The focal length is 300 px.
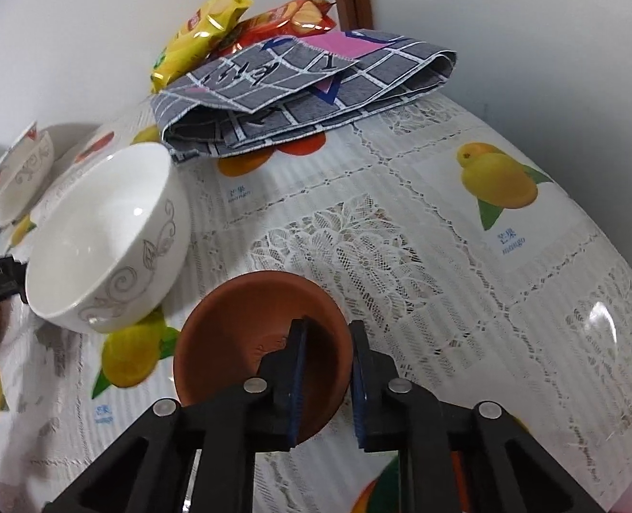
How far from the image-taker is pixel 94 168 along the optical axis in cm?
15.9

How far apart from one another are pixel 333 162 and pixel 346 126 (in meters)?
0.043

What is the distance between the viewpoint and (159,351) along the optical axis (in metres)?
0.141

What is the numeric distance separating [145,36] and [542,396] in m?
0.645

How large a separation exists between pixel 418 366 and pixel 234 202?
150mm

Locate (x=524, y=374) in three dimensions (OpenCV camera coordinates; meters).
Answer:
(0.088, 0.051, 0.096)

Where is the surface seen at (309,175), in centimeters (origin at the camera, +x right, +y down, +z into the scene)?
(-0.4, -5.4, 19.0)

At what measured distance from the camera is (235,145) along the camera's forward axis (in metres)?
0.192

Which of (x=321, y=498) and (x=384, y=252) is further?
(x=384, y=252)

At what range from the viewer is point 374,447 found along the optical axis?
64 mm

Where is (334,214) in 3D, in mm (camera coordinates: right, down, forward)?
(10, -24, 166)

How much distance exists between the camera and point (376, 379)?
0.269 feet

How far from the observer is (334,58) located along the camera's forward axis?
0.231 meters

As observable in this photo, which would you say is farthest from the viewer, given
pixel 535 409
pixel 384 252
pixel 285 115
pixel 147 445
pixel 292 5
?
pixel 292 5

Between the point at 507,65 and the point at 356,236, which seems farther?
the point at 507,65

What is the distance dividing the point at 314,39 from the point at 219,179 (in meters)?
0.191

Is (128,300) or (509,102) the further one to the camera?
(509,102)

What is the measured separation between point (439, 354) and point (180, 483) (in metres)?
0.106

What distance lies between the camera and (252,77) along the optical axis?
0.802 feet

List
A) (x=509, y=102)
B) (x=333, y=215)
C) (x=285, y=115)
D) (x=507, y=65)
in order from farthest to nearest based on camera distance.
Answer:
1. (x=509, y=102)
2. (x=507, y=65)
3. (x=285, y=115)
4. (x=333, y=215)

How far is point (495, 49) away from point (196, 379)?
0.417m

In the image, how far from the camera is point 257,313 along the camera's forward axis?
122mm

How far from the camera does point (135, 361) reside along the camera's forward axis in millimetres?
139
